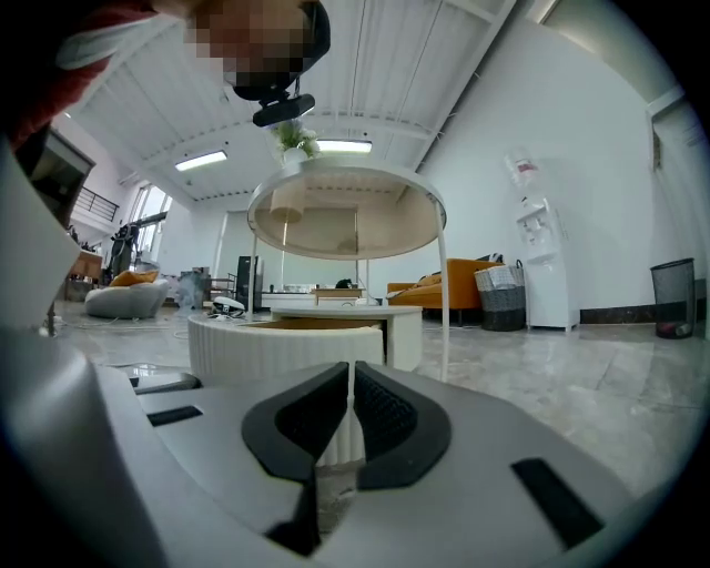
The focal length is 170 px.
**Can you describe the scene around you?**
I'm low down in a bright, high-ceilinged room, with my gripper jaws in front of a white ribbed piece of furniture and a round raised tabletop holding a vase of flowers. An orange sofa, a woven basket, a water dispenser and a dark bin are on the right, while a rounded grey seat sits on the left. Someone with a blurred face is leaning in at the top.

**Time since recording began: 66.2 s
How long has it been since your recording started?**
It has been 66.2 seconds since the recording started.

**Guess how far the surface at x=285, y=162 is from the lens.**
41.4 centimetres.

**Could you check which is nearer to the camera, the small plant located at x=292, y=139 or the orange sofa located at x=459, y=282?**
The small plant.

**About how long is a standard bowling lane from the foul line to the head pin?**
It is 60 feet, or about 18.3 metres, from the foul line to the head pin.

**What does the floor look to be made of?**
Polished stone or glossy tile

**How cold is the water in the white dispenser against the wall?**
I can't tell the water's temperature from a photo.

**If you stretched a string from the surface at x=460, y=247 straight to the surface at x=285, y=162, how long would it be?**
205.5 centimetres.

**Tell me the distance from the viewpoint to the surface at x=460, y=247.**
183.4 centimetres.

